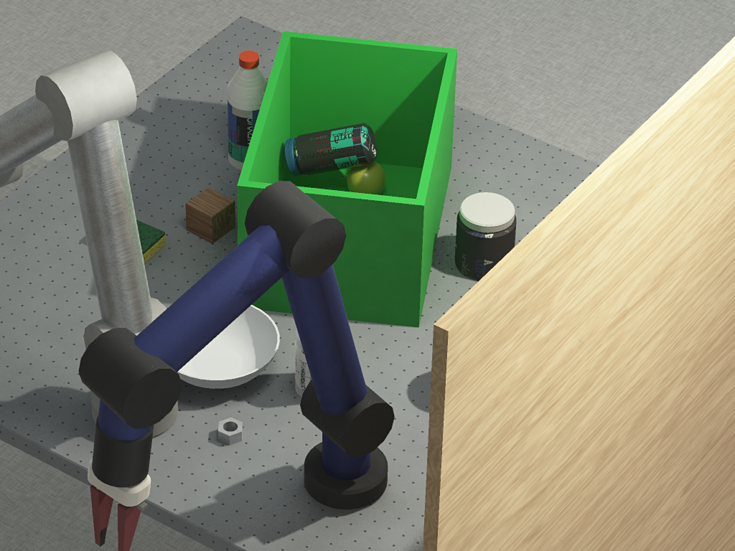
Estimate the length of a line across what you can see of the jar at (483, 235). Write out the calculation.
Real span ~ 8.4 cm
Endpoints: (456, 234), (514, 237)
Span in pixels = sqrt((514 - 456)**2 + (237 - 234)**2) = 58 px
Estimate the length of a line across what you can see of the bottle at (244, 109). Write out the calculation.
Real span ~ 4.8 cm
Endpoints: (227, 104), (257, 113)
Span in pixels = sqrt((257 - 227)**2 + (113 - 104)**2) = 31 px
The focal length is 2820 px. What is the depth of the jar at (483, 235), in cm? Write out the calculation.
Depth = focal length * real span / span in pixels = 2820 * 8.4 / 58 = 408.4 cm
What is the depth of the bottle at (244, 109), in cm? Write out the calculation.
Depth = focal length * real span / span in pixels = 2820 * 4.8 / 31 = 436.6 cm
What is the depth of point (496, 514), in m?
3.518
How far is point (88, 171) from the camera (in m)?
3.606
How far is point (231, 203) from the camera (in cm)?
412.6
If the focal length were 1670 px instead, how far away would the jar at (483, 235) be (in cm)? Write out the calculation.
Depth = focal length * real span / span in pixels = 1670 * 8.4 / 58 = 241.9 cm
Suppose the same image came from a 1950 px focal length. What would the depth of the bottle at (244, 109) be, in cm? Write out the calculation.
Depth = focal length * real span / span in pixels = 1950 * 4.8 / 31 = 301.9 cm
